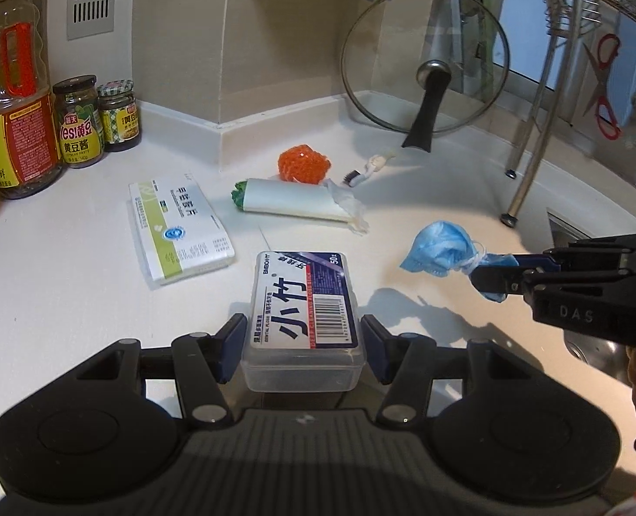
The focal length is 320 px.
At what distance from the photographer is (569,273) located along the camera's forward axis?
137mm

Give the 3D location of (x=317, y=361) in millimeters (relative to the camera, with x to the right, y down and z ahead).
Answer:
(0, 43, 131)

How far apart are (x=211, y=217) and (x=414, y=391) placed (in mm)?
242

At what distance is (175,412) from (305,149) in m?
0.289

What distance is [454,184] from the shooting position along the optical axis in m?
0.475

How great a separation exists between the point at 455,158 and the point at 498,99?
208 millimetres

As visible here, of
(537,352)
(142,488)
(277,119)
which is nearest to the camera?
(142,488)

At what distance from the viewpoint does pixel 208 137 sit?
360 mm

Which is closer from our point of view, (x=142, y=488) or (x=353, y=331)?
(x=142, y=488)

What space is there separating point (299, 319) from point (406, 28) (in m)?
0.697

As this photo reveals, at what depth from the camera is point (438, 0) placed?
0.491 metres

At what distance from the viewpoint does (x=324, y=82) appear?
0.500m

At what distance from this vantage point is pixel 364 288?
272 mm

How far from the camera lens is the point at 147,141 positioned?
429 mm

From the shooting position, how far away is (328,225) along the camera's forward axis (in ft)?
1.089

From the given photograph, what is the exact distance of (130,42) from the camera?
362 millimetres

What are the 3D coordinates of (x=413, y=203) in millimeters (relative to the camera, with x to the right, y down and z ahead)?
(124, -70, 402)

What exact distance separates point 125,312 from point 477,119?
706 mm

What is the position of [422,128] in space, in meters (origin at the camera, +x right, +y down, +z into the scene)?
(0.191, -0.231, 0.530)

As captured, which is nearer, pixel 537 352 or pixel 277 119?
pixel 537 352

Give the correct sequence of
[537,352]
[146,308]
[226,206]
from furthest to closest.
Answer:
[226,206] > [537,352] > [146,308]

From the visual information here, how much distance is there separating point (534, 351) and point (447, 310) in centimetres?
9.8

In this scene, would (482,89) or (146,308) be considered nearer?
(146,308)
